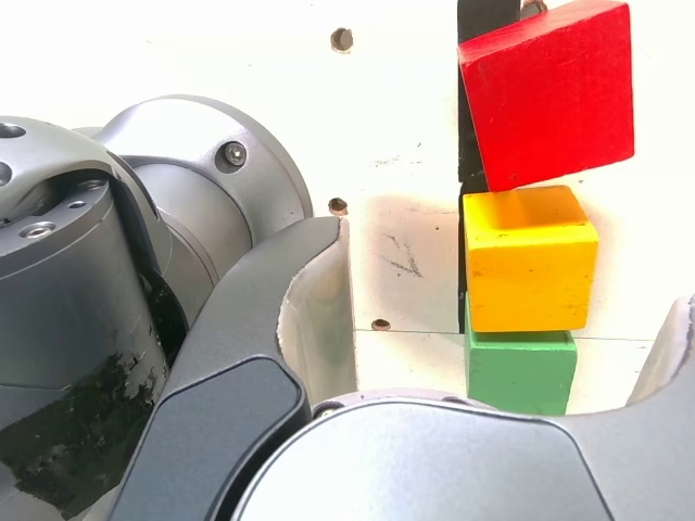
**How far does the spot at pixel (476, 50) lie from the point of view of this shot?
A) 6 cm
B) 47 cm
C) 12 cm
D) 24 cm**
C

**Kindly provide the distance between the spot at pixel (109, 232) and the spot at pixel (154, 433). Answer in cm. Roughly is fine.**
6 cm

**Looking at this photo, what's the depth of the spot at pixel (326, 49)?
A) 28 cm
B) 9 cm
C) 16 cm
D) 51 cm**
C

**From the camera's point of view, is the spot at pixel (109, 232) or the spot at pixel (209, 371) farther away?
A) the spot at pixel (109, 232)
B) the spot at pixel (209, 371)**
A

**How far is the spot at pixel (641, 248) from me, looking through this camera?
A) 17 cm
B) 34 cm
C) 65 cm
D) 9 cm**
A

